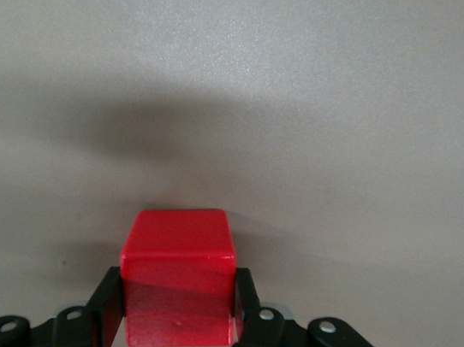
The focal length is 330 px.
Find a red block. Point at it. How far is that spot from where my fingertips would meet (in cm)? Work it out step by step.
Where the fingertips would meet: pixel (178, 285), depth: about 16.4 cm
Red block: pixel (178, 265), depth: about 14.2 cm
Ahead = object depth - fingertip depth = 14.2 - 16.4 = -2.2 cm
Right of the fingertips: about 0.1 cm
Down from the fingertips: about -1.7 cm
Total distance = sqrt(ahead^2 + right^2 + down^2) = sqrt((-2.2)^2 + 0.1^2 + (-1.7)^2) = 2.8 cm
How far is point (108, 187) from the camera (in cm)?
17.8
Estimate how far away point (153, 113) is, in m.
0.169
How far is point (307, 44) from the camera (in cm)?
16.3
